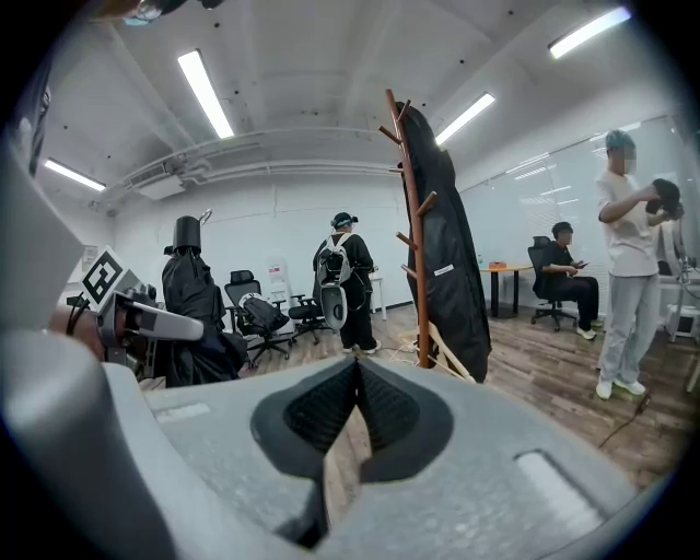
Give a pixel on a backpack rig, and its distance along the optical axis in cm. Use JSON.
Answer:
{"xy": [342, 272], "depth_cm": 160.7}

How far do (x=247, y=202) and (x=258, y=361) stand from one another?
108.03 inches

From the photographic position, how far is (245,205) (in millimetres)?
2669

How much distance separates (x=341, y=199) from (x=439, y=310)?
3.170 meters

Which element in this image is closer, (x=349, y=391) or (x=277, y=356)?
(x=349, y=391)

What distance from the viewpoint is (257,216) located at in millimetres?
2741

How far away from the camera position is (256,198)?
272.0cm

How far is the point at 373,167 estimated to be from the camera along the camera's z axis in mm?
2836

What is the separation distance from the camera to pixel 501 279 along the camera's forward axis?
97.63 inches

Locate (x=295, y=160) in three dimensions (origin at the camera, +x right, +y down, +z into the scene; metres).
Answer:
(-0.980, -2.019, 2.437)

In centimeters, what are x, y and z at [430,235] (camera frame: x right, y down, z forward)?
(25.3, -13.4, 50.1)

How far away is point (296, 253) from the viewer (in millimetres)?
2944

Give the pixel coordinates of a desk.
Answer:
(499, 273)

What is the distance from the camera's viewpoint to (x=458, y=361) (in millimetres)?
458

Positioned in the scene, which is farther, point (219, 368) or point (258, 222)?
point (258, 222)

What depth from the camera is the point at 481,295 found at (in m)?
0.461

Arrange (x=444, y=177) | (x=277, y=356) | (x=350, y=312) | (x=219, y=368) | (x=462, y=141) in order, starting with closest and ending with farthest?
(x=219, y=368) < (x=444, y=177) < (x=350, y=312) < (x=277, y=356) < (x=462, y=141)

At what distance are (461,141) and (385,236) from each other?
2.575 m

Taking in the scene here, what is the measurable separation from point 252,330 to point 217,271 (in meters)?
1.672
